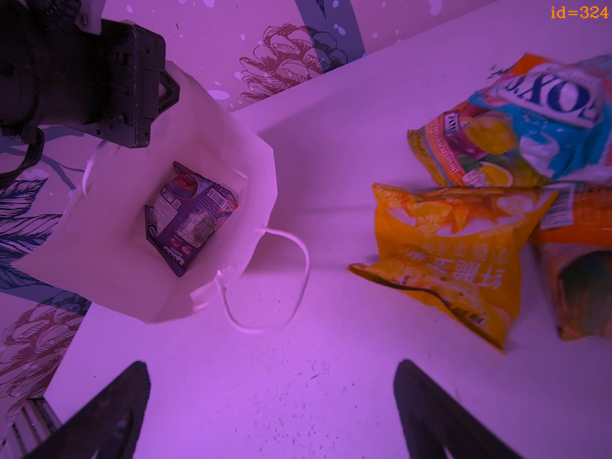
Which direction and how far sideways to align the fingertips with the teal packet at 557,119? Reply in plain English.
The arm's lateral step to align the jaws with the teal packet at 557,119 is 20.6 cm right.
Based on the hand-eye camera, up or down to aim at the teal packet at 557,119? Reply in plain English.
The gripper, to aim squarely at the teal packet at 557,119, must move in the image up.
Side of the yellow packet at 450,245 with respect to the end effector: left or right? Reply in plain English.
In the photo, the yellow packet at 450,245 is found to the right of the gripper.
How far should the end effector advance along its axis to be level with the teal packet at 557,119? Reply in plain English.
The remaining forward travel before the fingers are even with the teal packet at 557,119 is 13.2 cm.
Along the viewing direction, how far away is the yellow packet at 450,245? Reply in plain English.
Seen from the camera, the yellow packet at 450,245 lies at a depth of 20.8 cm.
